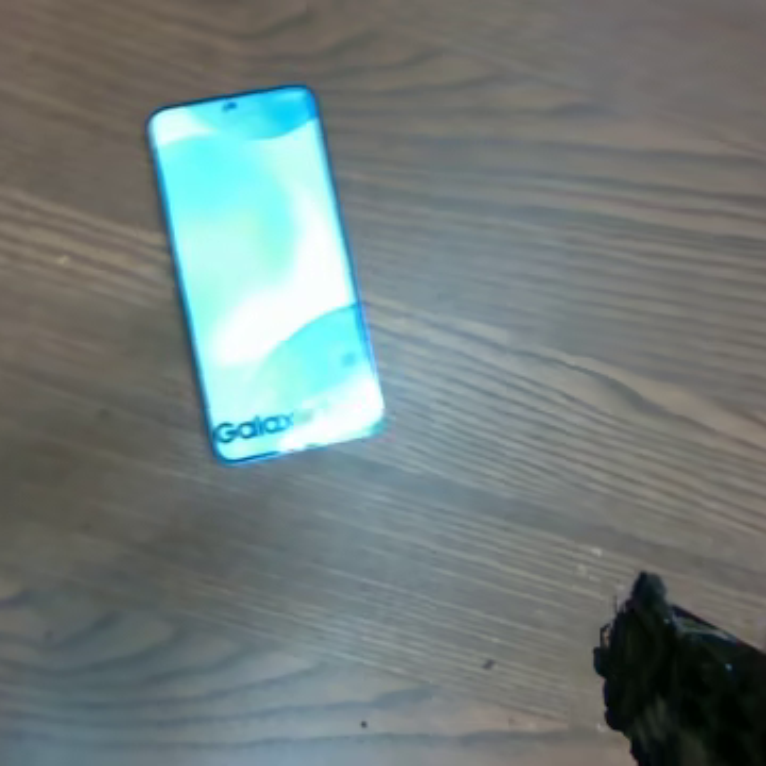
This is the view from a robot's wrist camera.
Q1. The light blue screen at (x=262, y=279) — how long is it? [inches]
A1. 6.2

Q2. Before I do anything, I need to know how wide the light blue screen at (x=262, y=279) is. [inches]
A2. 3.0

